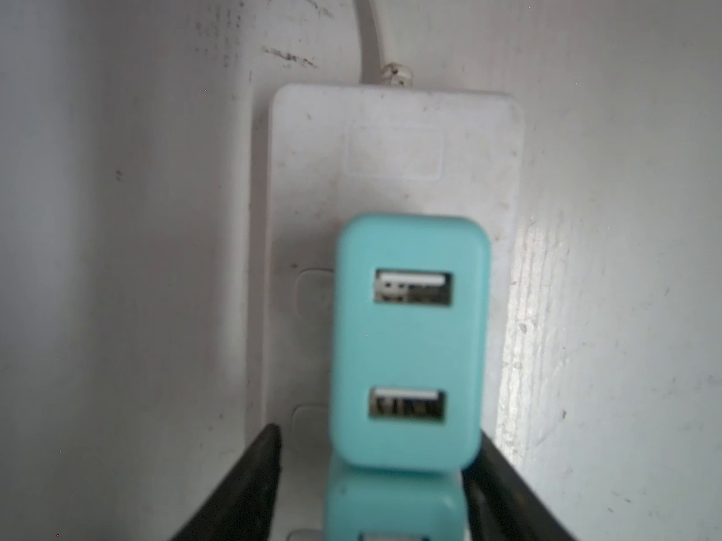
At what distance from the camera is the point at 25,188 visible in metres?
0.13

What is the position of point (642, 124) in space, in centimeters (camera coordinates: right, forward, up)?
(10.8, 11.2, 5.3)

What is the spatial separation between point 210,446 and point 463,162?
0.489ft

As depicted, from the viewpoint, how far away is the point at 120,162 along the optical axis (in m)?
0.13

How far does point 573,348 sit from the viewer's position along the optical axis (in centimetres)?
12.3

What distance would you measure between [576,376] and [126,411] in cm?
19.4

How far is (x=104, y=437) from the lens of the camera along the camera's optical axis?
14.0cm

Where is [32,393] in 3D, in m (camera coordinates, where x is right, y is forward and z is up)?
(-0.145, 0.139, -0.051)

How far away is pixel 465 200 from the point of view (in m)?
0.09

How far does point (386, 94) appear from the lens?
90mm

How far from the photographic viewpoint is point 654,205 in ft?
0.38

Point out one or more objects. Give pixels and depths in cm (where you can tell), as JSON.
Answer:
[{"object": "tabletop", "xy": [641, 281], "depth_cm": 11.9}, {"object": "teal charger", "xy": [409, 346]}, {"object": "white power strip", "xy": [388, 154], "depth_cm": 9.1}]

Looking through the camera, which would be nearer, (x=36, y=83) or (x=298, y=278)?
(x=298, y=278)

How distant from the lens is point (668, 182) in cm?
11.4

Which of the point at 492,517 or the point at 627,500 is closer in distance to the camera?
the point at 492,517

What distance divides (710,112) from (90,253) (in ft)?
0.83

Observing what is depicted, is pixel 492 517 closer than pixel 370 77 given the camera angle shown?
Yes
